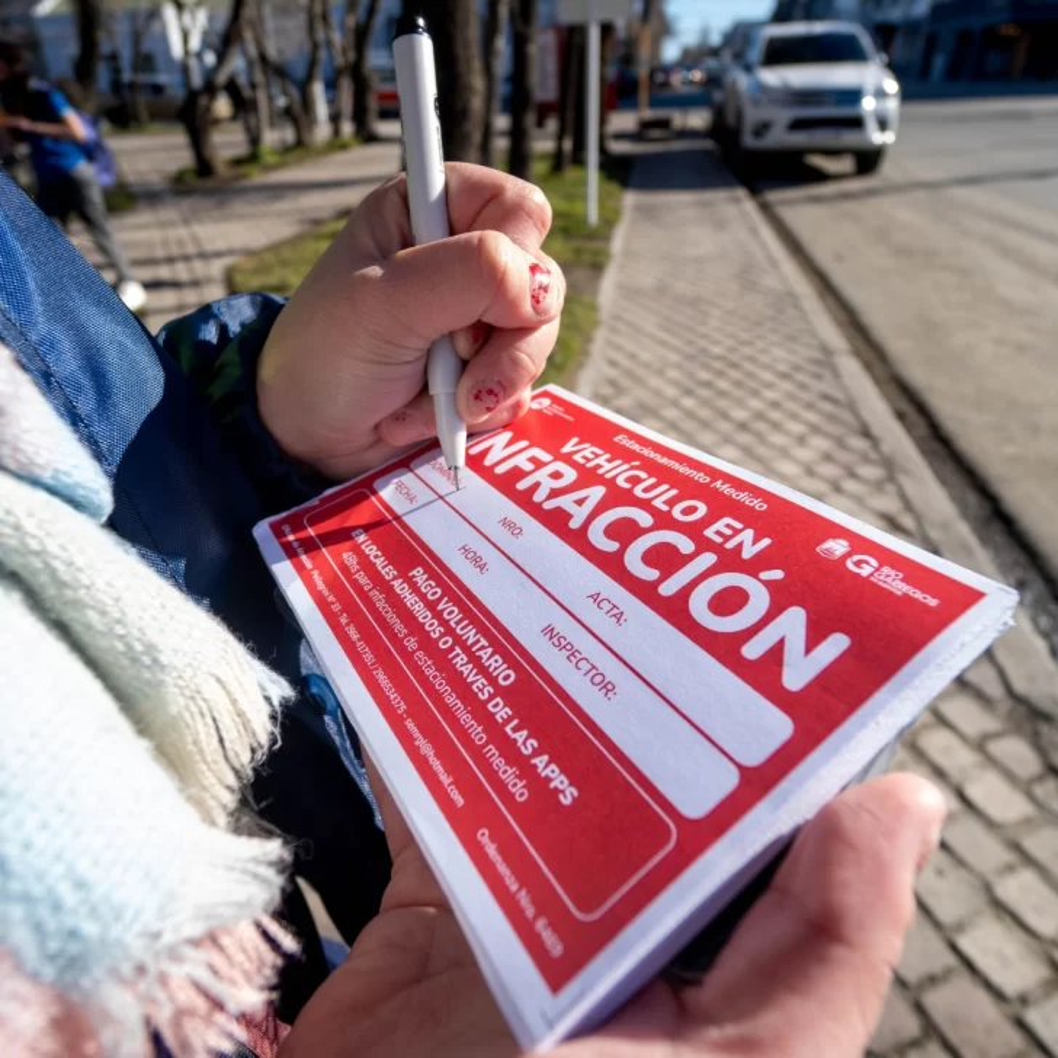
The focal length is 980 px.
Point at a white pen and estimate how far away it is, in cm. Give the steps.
Location: (427, 212)
Edge pixels: (410, 16), (458, 487)
Size in the image = √((458 − 410)² + (487 − 16)²) = 473 px
Physical size ≈ 13.2 cm
Distance from the camera = focal length × physical size ÷ size in the image = 980 × 13.2 ÷ 473 = 27.3 cm
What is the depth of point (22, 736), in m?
0.172
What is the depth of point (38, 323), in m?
0.228
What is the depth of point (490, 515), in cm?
27.2
